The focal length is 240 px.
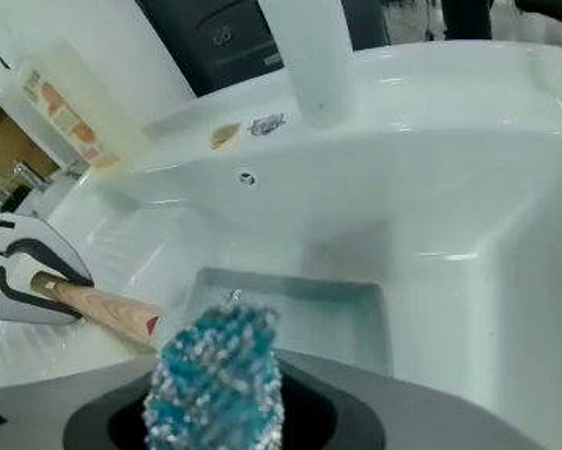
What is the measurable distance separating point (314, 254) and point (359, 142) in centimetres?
14.3

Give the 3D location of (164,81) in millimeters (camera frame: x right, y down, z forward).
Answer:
(-254, -339, 458)

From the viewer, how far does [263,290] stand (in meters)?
0.273

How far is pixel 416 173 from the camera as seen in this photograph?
0.196m

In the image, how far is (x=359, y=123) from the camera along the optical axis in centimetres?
19.2

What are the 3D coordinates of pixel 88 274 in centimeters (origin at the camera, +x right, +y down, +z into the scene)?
(-19.7, 5.2, 19.3)

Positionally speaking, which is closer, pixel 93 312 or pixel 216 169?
pixel 93 312

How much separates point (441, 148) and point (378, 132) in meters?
0.052

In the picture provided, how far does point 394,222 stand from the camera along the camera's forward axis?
237mm

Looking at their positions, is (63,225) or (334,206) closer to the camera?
(334,206)

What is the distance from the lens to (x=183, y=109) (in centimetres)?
29.7

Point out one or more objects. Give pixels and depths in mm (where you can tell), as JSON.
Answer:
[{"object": "blue sparkly scrubber", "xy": [213, 409]}, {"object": "wooden handle", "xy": [93, 306], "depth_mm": 175}, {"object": "tap", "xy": [295, 10]}, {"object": "square pale-green pan", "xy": [334, 309], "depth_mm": 247}]

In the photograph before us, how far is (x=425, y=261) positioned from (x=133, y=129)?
1.414ft

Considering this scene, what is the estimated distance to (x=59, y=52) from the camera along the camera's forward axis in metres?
0.184

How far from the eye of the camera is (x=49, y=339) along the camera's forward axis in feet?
0.544

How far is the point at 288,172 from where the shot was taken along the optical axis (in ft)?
0.762

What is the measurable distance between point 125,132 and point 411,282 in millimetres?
424
